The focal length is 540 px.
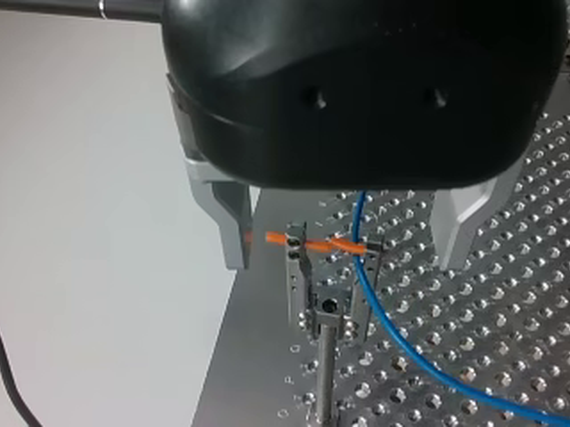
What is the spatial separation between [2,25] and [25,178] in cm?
27.5

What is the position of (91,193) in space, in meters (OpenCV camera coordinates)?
(-0.156, -0.016, 0.445)

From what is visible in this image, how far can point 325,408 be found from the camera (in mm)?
279

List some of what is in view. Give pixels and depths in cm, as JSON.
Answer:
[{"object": "clip", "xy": [296, 273], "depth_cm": 18.9}]

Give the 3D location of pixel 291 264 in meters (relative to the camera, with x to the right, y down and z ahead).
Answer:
(0.002, 0.017, 0.185)

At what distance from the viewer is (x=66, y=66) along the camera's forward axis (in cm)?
57.4

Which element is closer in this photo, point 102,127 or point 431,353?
point 431,353

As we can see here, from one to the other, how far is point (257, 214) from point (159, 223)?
78mm

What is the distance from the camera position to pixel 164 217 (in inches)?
16.64

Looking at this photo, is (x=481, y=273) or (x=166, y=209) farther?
(x=166, y=209)

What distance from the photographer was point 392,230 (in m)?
0.385

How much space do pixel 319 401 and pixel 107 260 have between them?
0.200 metres

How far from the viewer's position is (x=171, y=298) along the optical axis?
372mm

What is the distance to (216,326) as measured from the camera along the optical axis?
1.162 ft

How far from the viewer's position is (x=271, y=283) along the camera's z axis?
361 mm

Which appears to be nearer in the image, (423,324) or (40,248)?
(423,324)

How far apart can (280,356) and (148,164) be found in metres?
0.220

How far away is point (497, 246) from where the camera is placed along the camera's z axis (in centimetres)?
37.6
